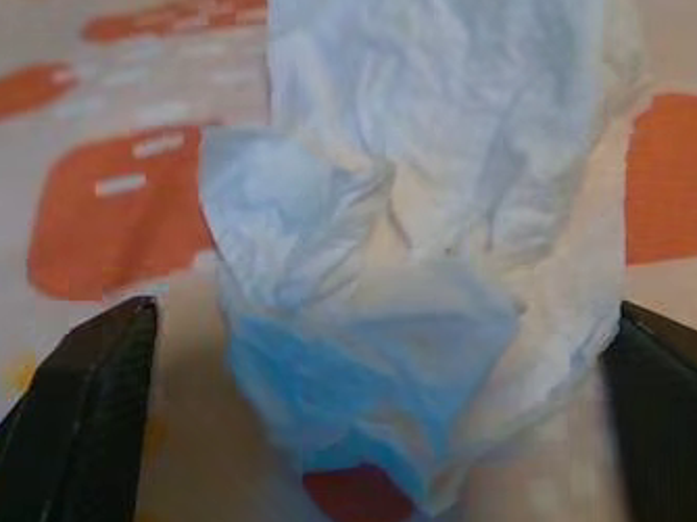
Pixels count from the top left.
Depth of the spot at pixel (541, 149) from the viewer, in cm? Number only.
11
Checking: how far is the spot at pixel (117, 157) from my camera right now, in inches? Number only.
5
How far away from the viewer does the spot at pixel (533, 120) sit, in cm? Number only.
11
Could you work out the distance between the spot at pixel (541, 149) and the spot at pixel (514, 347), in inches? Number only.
1
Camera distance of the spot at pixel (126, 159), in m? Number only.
0.13
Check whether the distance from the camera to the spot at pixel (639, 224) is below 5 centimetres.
no
